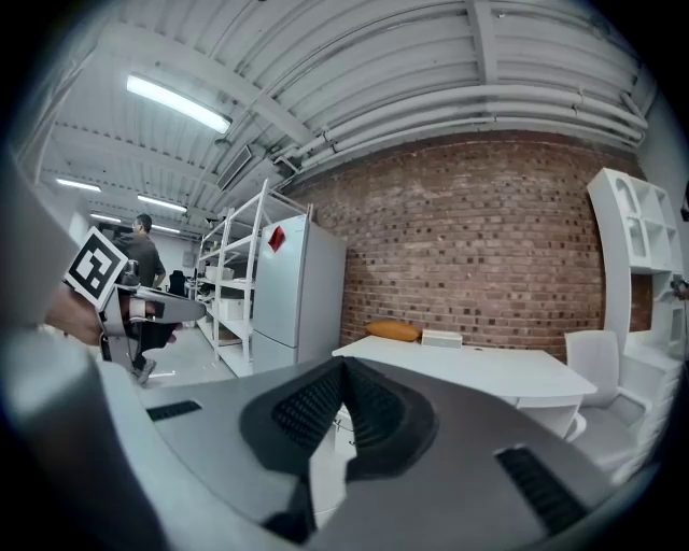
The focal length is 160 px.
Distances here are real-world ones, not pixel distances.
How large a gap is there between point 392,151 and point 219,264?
2.453 m

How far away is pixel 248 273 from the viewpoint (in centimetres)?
122.9

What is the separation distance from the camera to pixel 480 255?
0.956 metres

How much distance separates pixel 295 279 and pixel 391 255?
0.788 m

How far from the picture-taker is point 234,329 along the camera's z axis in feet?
4.383

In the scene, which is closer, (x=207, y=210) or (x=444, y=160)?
(x=444, y=160)

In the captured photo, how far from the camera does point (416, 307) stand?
116.5 cm

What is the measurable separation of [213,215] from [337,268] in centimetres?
467.5

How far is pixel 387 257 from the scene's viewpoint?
1.336 m

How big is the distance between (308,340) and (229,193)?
3.056 metres

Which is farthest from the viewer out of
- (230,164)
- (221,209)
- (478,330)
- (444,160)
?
(221,209)

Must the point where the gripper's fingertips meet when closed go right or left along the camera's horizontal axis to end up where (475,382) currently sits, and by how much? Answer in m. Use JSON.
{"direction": "right", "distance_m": 0.536}

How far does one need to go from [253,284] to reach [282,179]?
5.674ft

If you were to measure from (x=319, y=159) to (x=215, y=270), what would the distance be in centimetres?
194.9

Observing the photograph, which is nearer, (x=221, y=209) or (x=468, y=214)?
(x=468, y=214)

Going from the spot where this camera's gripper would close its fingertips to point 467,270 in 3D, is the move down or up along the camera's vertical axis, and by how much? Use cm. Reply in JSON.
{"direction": "up", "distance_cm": 9.5}

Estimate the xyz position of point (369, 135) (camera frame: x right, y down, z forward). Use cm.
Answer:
(23.3, -137.1, 127.8)

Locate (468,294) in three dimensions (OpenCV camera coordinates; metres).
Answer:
(0.858, 0.124, 0.977)

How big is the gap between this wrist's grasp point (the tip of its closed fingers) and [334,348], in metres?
1.390

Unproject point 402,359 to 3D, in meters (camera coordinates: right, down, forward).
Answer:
(0.286, 0.424, 0.751)

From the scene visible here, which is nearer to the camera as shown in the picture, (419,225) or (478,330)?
(478,330)

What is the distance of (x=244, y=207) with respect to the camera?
60.94 inches

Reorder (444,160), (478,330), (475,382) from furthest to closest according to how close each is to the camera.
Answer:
(444,160) > (478,330) > (475,382)

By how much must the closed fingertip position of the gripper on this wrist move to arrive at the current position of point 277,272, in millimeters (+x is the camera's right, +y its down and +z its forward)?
(-470, -79, 980)

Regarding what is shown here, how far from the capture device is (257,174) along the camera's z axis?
2.001 m

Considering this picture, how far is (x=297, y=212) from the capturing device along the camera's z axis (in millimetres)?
1685

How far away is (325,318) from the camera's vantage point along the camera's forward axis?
1.242 meters
